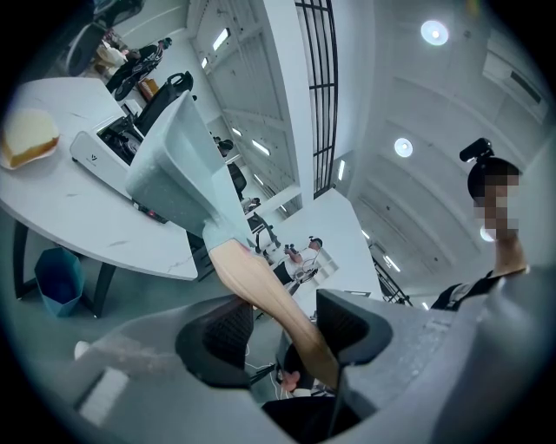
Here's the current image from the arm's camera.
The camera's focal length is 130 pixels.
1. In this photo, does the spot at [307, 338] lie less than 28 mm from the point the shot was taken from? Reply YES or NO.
NO
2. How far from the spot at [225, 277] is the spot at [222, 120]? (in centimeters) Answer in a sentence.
Going straight from the spot at [222, 120] to the spot at [225, 277] covers 614.8 cm.
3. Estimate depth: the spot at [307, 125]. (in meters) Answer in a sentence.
The camera sees the spot at [307, 125] at a depth of 2.016 m.
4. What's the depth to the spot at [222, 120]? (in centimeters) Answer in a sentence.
The range from the camera to the spot at [222, 120] is 411.1 cm.
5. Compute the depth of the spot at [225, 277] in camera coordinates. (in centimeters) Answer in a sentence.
The camera is separated from the spot at [225, 277] by 7.5 cm.
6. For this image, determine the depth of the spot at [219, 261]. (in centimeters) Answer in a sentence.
The spot at [219, 261] has a depth from the camera of 7.7 cm.
